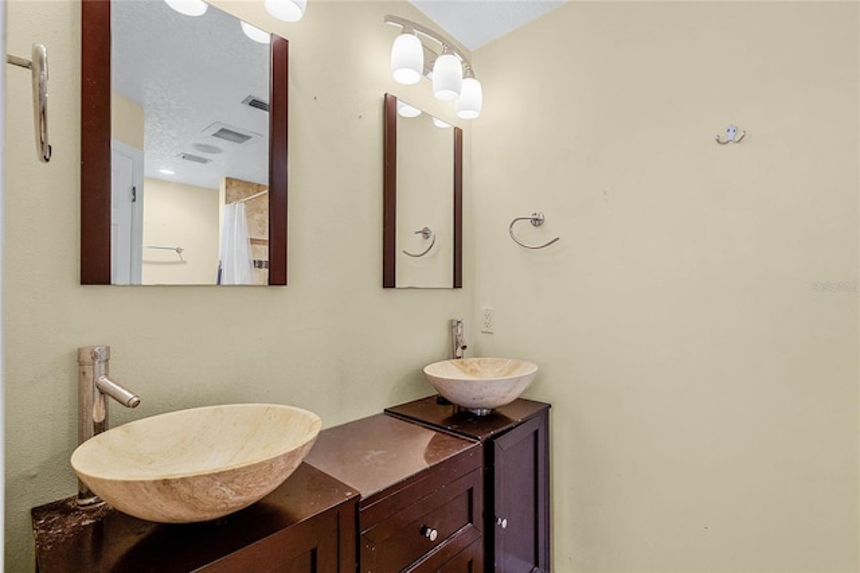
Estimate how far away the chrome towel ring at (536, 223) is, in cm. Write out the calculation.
Edge pixels: (509, 237), (560, 237)
Real size ≈ 21.2 cm
Size in the image = 560 − 509 = 51 px
Focal length ≈ 430 px
Distance = focal length × real size / size in the image = 430 × 21.2 / 51 = 178.7 cm
